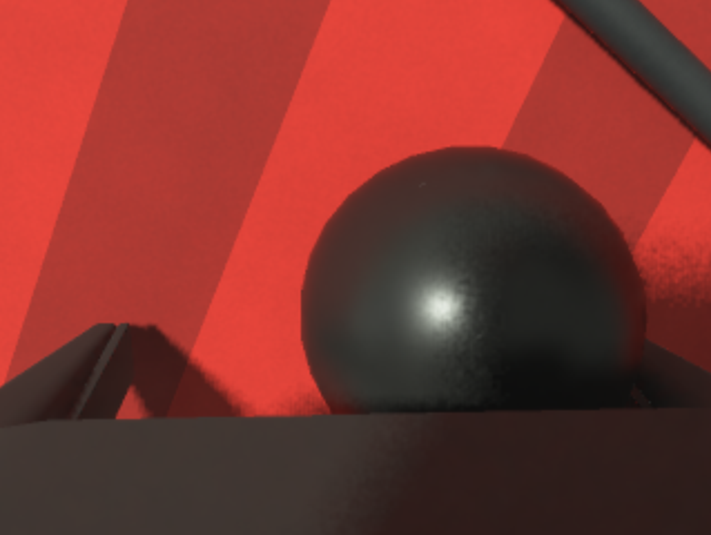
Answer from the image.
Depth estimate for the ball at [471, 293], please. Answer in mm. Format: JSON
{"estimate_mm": 77}
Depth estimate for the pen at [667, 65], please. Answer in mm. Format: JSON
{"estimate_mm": 103}
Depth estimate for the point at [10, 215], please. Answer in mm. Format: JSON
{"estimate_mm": 113}
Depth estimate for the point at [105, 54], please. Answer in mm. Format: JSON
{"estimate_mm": 105}
